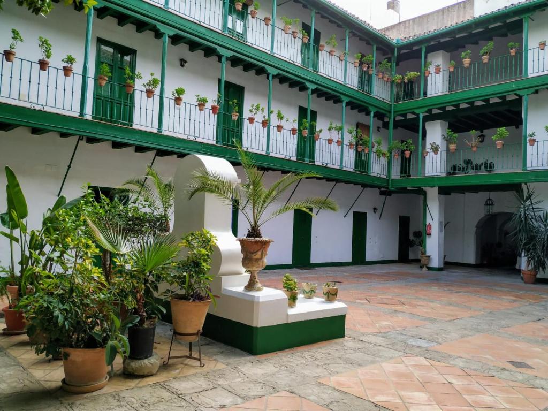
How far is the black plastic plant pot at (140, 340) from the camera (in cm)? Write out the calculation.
Edge pixels: (141, 326), (141, 359)
Physical size ≈ 34.5 cm
Apparent size = 359 - 326 = 33 px
Focal length ≈ 430 px
Distance from the camera = focal length * physical size / apparent size = 430 * 34.5 / 33 = 449.5 cm
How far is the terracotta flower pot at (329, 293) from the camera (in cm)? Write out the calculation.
Edge pixels: (330, 286), (330, 302)
Physical size ≈ 22.5 cm
Apparent size = 302 - 286 = 16 px
Distance from the camera = focal length * physical size / apparent size = 430 * 22.5 / 16 = 604.7 cm
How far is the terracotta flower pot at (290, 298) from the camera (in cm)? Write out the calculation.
Edge pixels: (291, 291), (291, 307)
Physical size ≈ 22.9 cm
Apparent size = 307 - 291 = 16 px
Distance from the camera = focal length * physical size / apparent size = 430 * 22.9 / 16 = 615.4 cm
